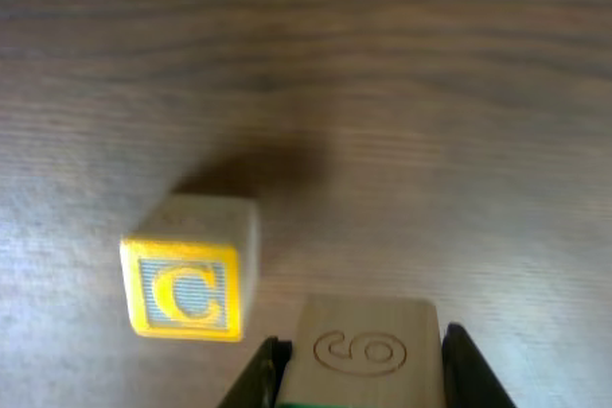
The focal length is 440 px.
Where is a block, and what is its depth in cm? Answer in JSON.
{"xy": [190, 251], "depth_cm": 11.1}
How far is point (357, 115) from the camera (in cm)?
12.7
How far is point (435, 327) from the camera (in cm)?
9.7
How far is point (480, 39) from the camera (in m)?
0.12
